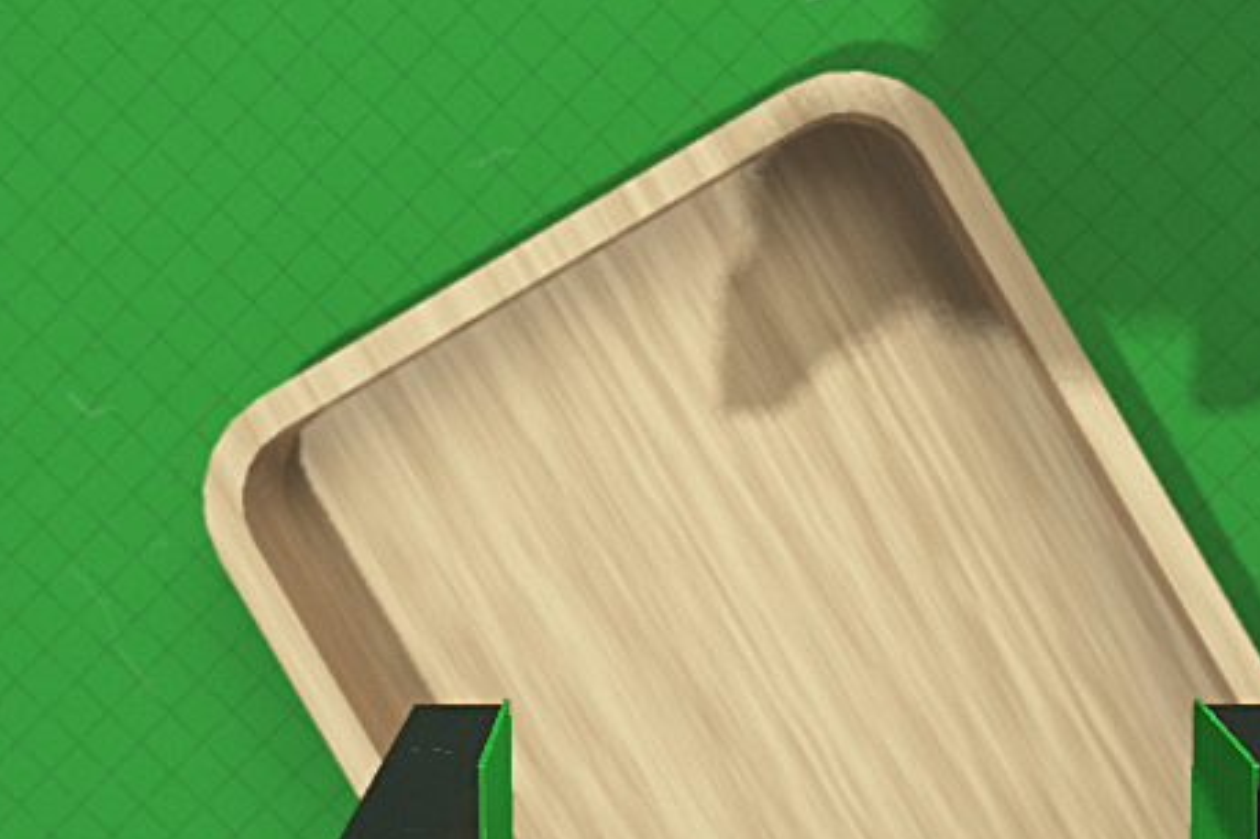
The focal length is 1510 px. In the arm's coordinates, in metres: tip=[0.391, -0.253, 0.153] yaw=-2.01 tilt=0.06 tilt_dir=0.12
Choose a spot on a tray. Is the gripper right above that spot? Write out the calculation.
Tray: at (768, 601)
Where the gripper would land: (812, 545)
Gap right in the picture ≈ -0.008 m
Gap up in the picture ≈ -0.011 m
Picture right, in the arm's axes = (cos(yaw), sin(yaw)) = (cos(-2.01), sin(-2.01)) = (-0.425, -0.905)
Picture up, in the arm's axes = (-sin(yaw), cos(yaw)) = (0.905, -0.425)
Move = gap right × picture right + gap up × picture up = -0.008 × (-0.425, -0.905) + (-0.011) × (0.905, -0.425) = (-0.007, 0.012) m
New position = tip + move = (0.391, -0.253) + (-0.007, 0.012) = (0.384, -0.241) m
Length of the move = √((-0.007)² + 0.012²) = 0.014 m
Lined up (within 0.02 m)? 0.014 < 0.02, so yes
